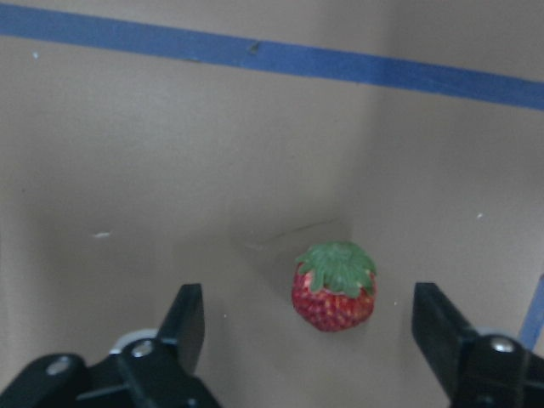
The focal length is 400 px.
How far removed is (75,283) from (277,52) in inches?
4.67

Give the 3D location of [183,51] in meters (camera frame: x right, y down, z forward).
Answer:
(-0.032, -0.051, 0.135)

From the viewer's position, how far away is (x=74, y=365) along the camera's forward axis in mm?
97

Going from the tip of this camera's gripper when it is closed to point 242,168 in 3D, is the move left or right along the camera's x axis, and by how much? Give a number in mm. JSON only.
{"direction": "left", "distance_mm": 25}

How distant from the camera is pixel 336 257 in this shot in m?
0.14

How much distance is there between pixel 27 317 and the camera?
162 millimetres

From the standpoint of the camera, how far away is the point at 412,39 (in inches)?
5.41

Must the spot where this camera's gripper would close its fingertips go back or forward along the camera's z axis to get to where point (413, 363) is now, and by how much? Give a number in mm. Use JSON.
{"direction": "forward", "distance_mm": 21}

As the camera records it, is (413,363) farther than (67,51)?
Yes

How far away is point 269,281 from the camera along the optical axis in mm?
163

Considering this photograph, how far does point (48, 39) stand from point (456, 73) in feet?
0.46

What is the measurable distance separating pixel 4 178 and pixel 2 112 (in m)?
0.02

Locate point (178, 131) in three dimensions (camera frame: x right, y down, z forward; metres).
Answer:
(-0.036, -0.026, 0.143)

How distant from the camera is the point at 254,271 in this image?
16.1cm

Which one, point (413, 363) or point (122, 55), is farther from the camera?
point (413, 363)

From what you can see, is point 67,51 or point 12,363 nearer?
point 67,51

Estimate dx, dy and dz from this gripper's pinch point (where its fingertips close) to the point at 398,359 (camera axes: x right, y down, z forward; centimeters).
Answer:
(4.2, 3.2, 1.9)

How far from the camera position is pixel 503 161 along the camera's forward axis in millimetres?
153

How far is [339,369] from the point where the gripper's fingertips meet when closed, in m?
0.04

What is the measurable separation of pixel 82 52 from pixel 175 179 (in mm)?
52

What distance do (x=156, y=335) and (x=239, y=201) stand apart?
57 millimetres

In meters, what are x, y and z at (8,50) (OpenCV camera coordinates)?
(-0.090, -0.051, 0.132)

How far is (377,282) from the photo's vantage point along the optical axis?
0.545 feet

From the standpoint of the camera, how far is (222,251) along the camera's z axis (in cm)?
15.8

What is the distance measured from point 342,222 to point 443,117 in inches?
2.11
